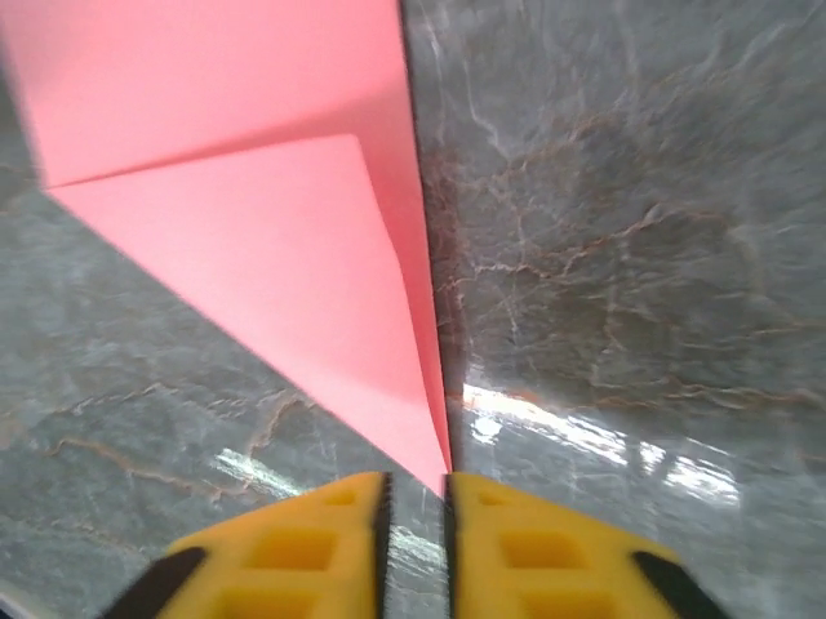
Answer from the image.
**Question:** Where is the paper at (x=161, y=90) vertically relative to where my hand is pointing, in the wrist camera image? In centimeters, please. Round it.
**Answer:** 7cm up

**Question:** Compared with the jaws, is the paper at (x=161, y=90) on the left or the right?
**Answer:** left

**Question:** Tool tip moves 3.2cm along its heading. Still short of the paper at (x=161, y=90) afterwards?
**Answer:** yes

